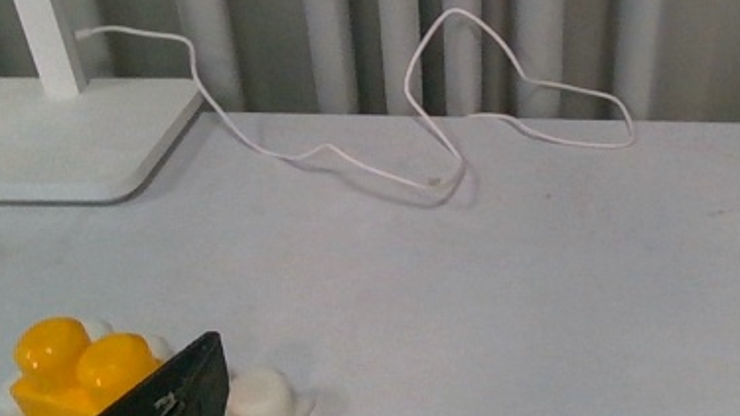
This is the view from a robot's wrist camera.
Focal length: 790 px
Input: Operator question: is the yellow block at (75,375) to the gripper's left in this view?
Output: yep
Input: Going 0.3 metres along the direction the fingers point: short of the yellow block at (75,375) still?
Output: nope
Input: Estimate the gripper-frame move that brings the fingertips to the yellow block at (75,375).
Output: 0.154 metres to the left, 0.139 metres down, 0.137 metres forward
